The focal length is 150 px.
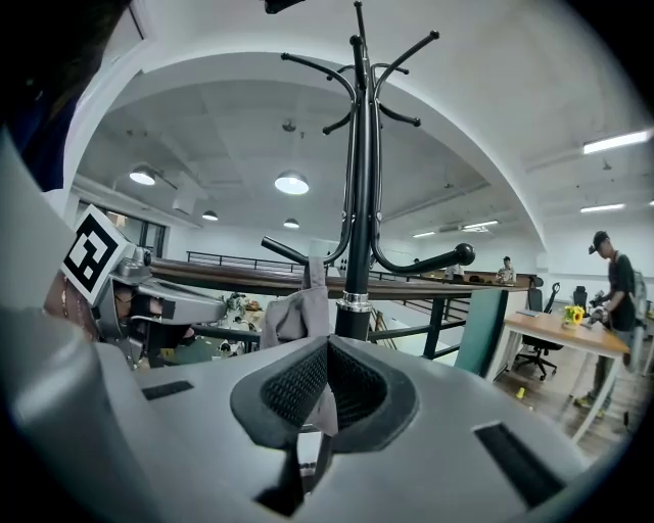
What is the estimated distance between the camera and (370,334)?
0.594 meters

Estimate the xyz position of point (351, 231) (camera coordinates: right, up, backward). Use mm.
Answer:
(32, 42, -214)

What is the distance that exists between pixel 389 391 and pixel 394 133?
339.2 centimetres

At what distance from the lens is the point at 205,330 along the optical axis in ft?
1.413

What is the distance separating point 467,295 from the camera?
2.533 ft

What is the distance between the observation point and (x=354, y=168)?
0.213m

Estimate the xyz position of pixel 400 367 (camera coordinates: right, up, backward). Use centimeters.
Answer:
(3.4, -5.0, -6.1)

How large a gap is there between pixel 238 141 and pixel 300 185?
6.208ft

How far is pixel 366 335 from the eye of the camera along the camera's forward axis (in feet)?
0.685

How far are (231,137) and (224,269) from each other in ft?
10.961

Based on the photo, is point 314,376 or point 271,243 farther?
point 271,243

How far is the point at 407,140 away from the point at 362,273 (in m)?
3.389

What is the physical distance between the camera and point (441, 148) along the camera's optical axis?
84.98 inches

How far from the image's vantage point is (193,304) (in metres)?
0.120

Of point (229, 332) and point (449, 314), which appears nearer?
point (229, 332)

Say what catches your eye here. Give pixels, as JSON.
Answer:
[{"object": "black office chair", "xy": [533, 352]}]

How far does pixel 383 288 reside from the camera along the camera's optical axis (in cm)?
60.0

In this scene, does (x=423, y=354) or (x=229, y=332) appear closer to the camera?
(x=229, y=332)
